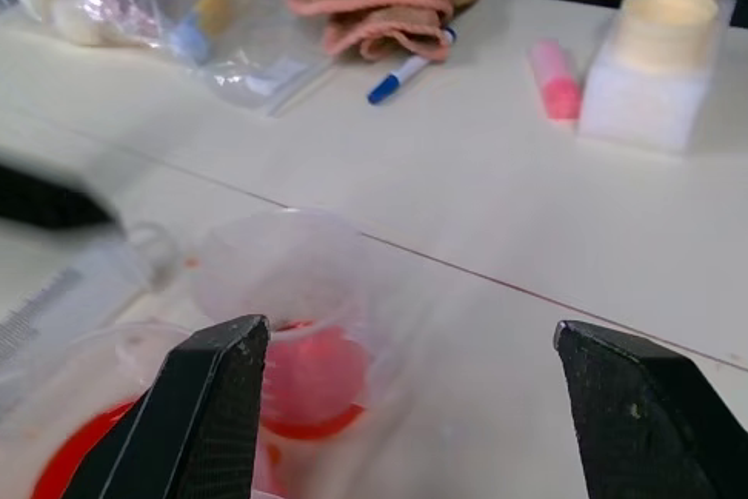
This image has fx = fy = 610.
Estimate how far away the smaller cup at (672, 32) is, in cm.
38.5
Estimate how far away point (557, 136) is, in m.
0.440
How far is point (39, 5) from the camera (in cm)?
60.2
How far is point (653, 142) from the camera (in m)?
0.415
